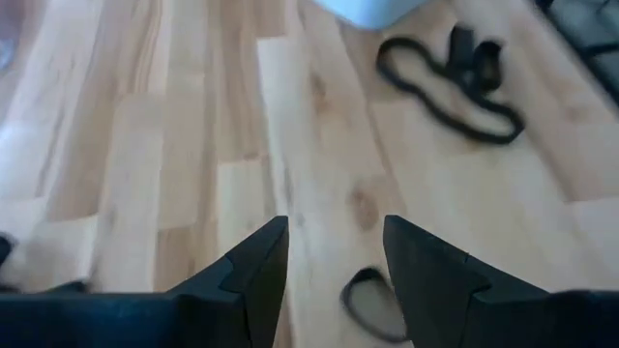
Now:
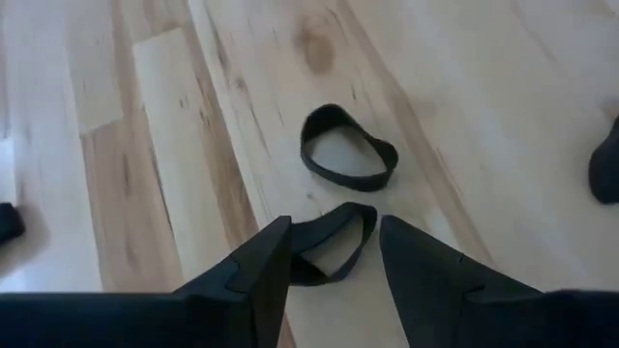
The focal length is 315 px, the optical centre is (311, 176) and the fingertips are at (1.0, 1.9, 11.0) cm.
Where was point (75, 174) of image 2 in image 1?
[145, 266]
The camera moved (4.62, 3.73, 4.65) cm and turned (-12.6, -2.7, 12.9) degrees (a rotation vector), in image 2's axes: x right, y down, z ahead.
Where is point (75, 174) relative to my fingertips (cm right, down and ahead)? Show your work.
In image 1: (145, 266)
Lens distortion: small
Corrected for the turn = (145, 266) rotated by (12.6, 2.7, -12.9) degrees = (186, 224)
Disparity in x = 186 - 75 = 111 px
Pixels from centre = 186 - 311 = -125 px
Depth = (focal length * move right - pixels from centre * move ahead) / disparity = (315 * 4.62 - (-125) * 4.65) / 111 = (1455.3 - (-581.25)) / 111 = 2036.55 / 111 = 18.3 cm
Right of the camera ≈ -13.9 cm
Down from the camera ≈ -0.1 cm
From the fingertips = (right, down, depth) - fingertips = (-13.9, -0.1, 18.3) - (1.0, 1.9, 11.0) = (-14.9, -2.0, 7.3) cm
If I closed now, would that point be between the fingertips? no
